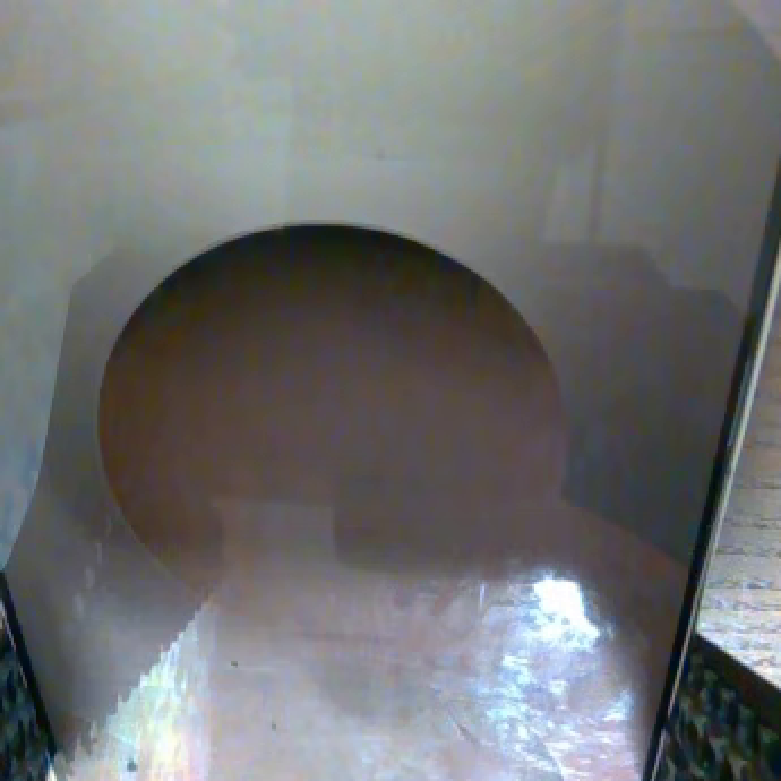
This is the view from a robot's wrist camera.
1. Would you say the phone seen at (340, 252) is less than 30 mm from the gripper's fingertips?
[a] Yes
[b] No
b
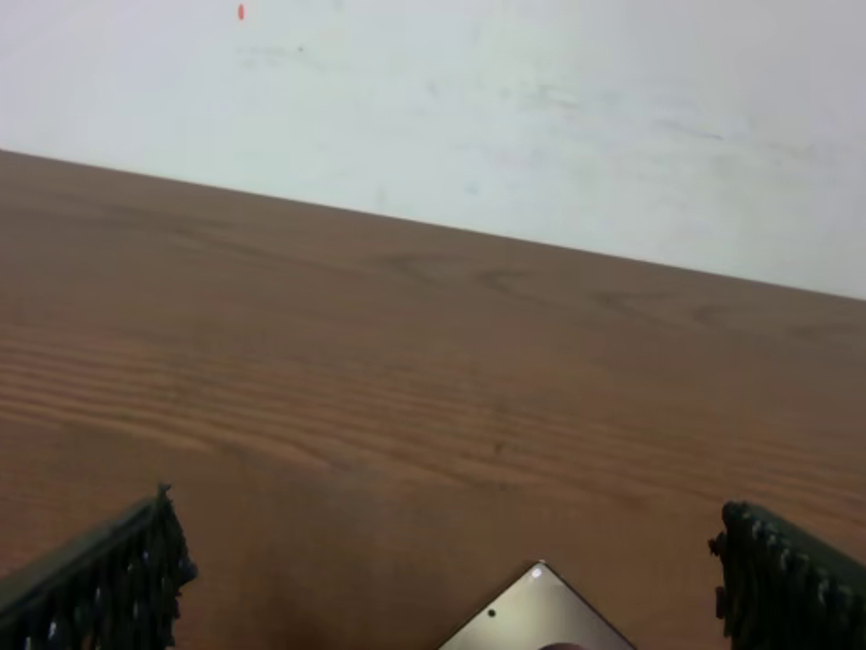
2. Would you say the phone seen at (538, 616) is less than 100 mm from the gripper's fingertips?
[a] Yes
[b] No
b
